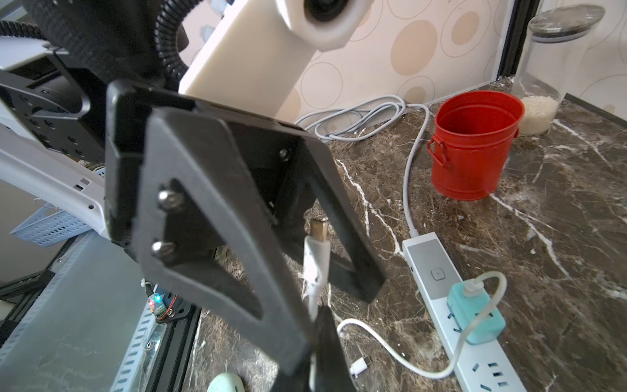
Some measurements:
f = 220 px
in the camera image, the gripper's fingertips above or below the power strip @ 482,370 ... above
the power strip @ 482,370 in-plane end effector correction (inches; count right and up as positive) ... 6.0, -5.2
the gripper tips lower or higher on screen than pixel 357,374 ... higher
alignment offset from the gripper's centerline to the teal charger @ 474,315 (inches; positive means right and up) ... 5.4, -3.2
